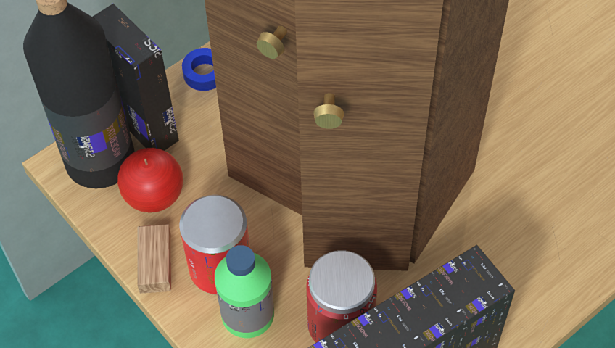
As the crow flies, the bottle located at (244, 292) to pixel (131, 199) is 0.21 meters.
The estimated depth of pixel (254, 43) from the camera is 1.16 meters.
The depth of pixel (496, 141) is 1.45 meters.
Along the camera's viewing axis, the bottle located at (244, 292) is 1.23 meters out.
